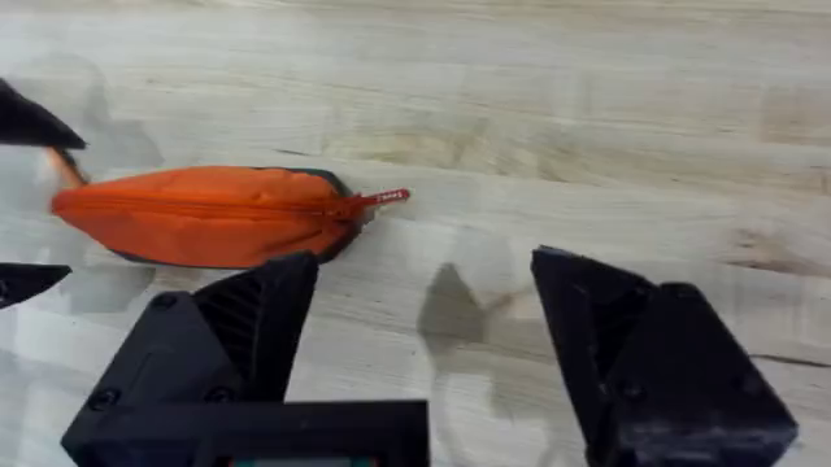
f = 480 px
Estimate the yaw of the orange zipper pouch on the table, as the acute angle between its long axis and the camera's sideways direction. 7°
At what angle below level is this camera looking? 74°
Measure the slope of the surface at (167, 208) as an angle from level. 16°
